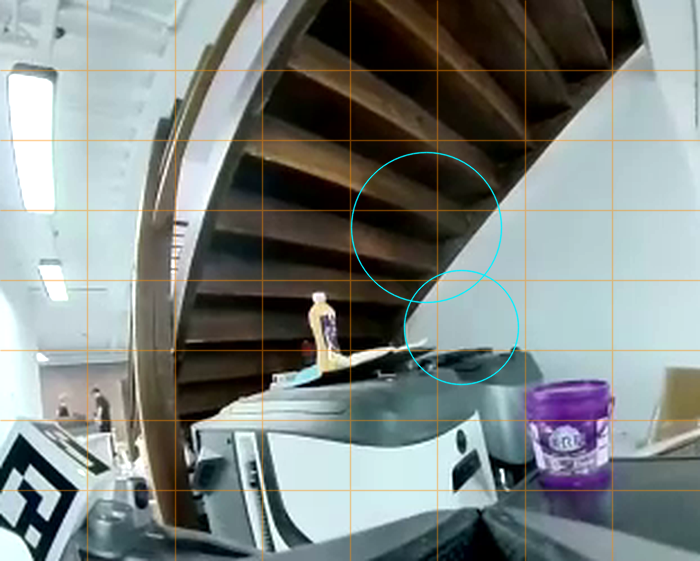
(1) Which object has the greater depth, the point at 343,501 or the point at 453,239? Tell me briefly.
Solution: The farther one is the point at 453,239.
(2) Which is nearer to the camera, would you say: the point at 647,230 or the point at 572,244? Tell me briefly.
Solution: The closer one is the point at 647,230.
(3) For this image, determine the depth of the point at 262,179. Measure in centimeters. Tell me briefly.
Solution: Roughly 126 centimetres from the viewpoint.
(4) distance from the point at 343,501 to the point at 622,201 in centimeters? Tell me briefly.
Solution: Just about 160 centimetres.
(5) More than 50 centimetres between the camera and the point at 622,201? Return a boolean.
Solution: true
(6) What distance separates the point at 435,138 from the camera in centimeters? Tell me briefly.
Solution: Around 133 centimetres.
